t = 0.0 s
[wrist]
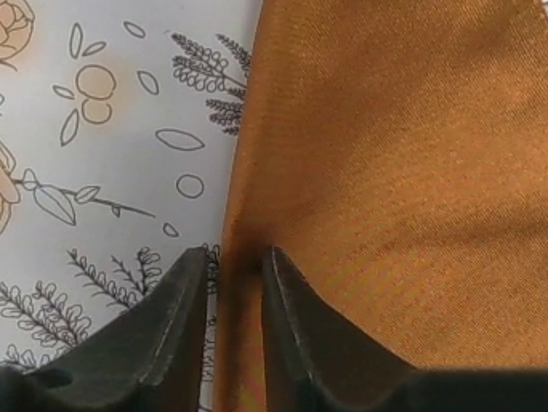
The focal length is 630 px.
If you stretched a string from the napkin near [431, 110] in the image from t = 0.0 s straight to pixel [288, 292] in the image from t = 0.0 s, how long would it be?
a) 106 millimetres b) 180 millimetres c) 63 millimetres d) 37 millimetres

c

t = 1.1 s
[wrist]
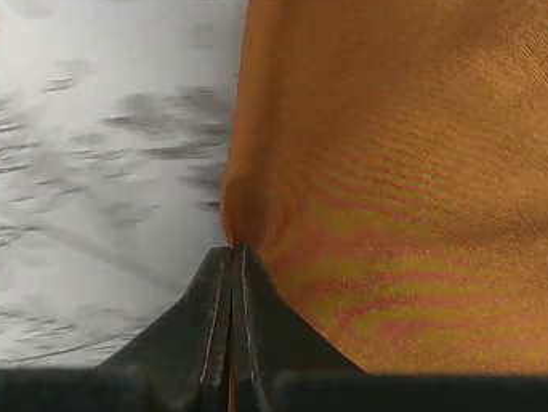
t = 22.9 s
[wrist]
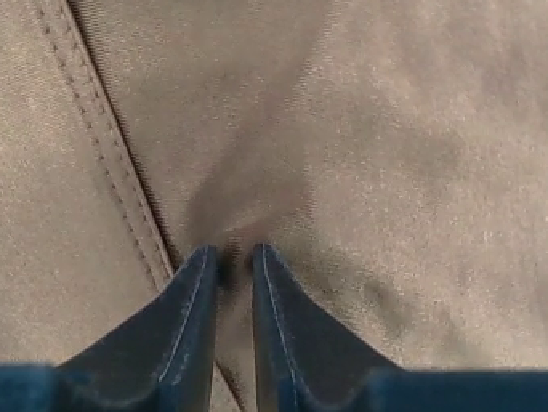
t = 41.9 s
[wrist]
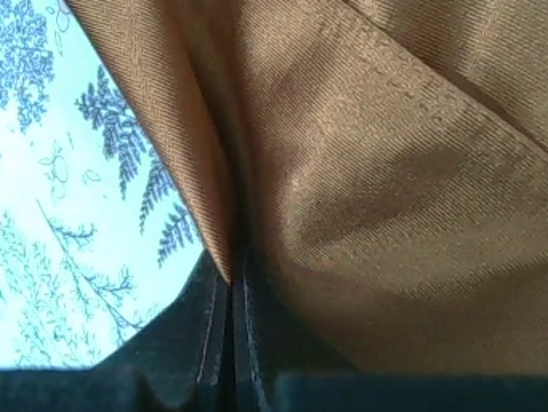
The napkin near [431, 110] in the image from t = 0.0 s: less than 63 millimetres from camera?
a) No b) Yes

a

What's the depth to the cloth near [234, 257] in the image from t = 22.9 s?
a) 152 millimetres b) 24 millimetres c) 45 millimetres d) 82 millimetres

a

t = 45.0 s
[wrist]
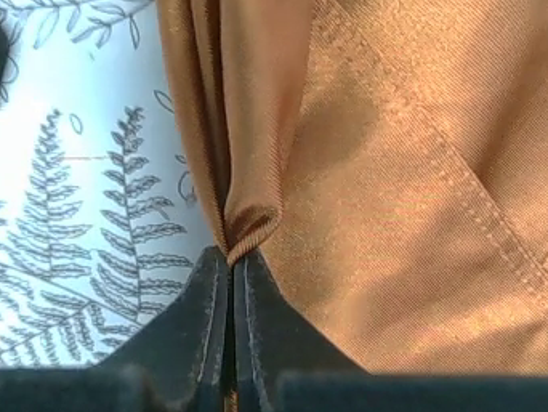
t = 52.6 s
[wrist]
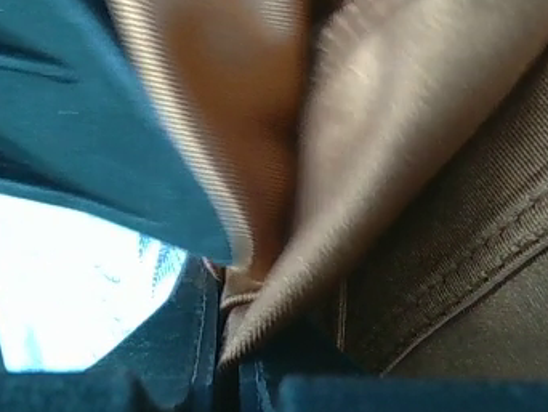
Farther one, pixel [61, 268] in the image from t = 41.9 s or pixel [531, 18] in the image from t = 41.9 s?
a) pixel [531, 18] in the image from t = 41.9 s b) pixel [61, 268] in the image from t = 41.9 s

b

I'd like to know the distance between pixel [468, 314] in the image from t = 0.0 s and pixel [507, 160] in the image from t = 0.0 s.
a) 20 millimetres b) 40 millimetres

b

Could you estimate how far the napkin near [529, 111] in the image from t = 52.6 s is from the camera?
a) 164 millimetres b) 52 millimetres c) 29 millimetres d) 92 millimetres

d

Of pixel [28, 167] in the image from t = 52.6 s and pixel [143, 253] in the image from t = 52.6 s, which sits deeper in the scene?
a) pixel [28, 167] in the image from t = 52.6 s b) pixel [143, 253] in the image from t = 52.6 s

b

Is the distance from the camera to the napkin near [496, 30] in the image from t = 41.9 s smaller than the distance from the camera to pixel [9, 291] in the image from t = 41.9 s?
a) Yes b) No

a

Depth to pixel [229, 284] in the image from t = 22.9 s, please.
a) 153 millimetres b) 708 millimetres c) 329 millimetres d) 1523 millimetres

a

